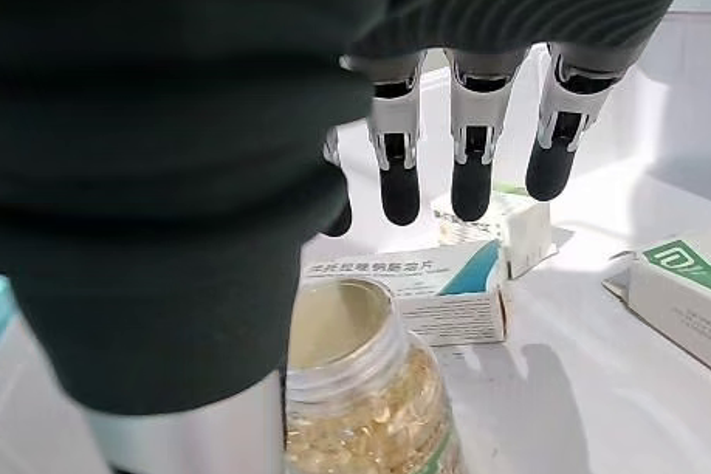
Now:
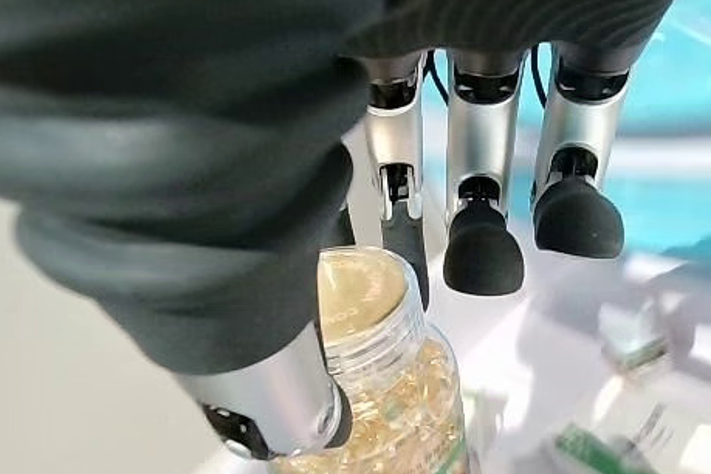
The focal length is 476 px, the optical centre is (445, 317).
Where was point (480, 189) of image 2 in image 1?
moved
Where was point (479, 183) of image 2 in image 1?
moved
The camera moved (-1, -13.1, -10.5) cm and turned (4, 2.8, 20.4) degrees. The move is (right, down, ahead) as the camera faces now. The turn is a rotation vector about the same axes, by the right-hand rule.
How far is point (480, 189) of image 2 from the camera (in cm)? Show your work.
Same point in image 1: it moved, so can't triangulate
Estimated depth ≈ 13.9 cm
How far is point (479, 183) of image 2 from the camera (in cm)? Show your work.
Same point in image 1: it moved, so can't triangulate
Estimated depth ≈ 13.8 cm
